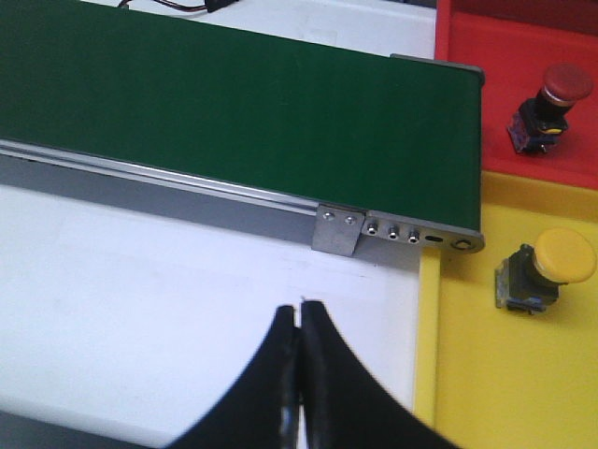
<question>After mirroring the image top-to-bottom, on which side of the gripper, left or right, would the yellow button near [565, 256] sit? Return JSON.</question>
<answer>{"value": "right"}</answer>
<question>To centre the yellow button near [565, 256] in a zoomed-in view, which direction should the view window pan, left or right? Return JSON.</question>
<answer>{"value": "right"}</answer>
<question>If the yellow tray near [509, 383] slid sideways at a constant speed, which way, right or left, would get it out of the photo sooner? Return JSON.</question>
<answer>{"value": "right"}</answer>
